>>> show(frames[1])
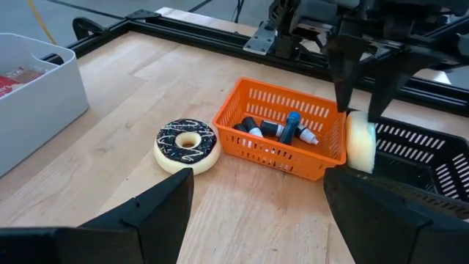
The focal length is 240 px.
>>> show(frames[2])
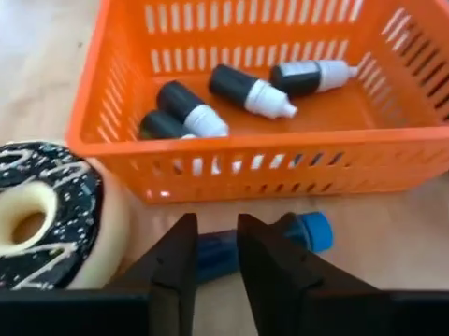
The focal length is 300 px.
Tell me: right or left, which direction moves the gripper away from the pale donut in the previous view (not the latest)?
Left.
